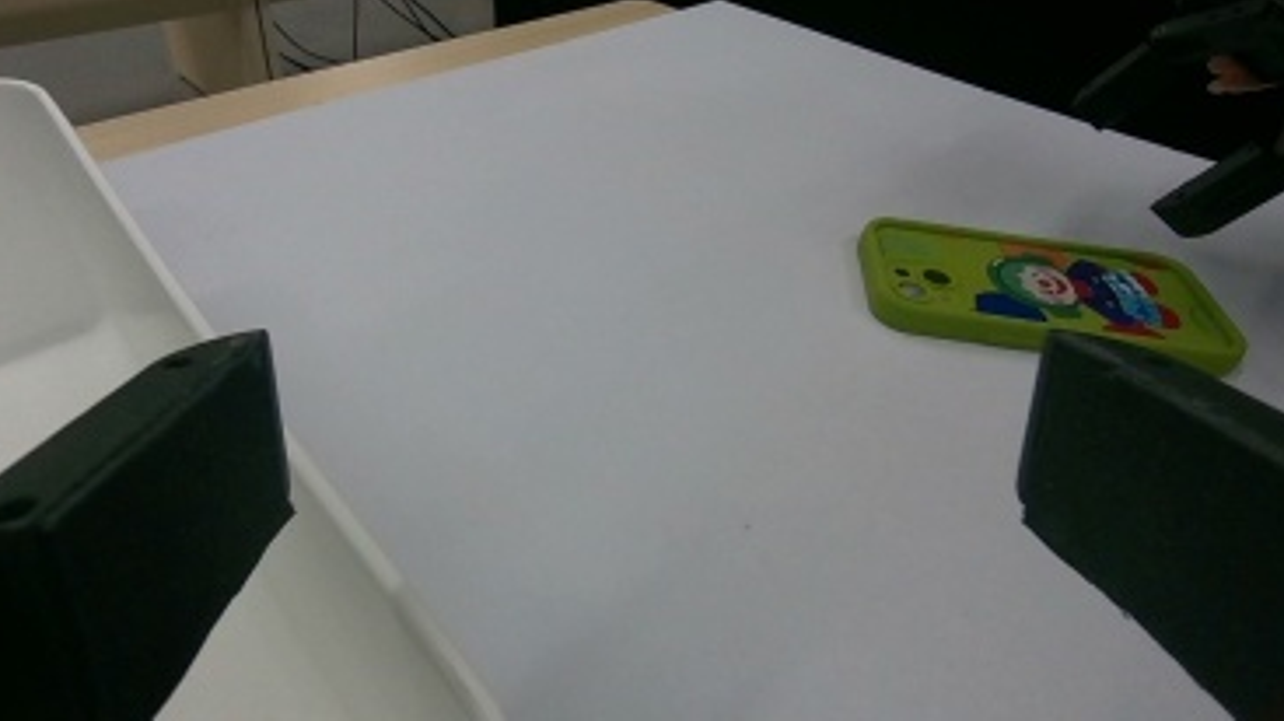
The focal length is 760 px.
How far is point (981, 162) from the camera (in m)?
0.470
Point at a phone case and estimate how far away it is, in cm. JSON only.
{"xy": [970, 285], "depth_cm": 34.4}
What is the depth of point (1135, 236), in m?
0.410
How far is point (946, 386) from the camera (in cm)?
30.2
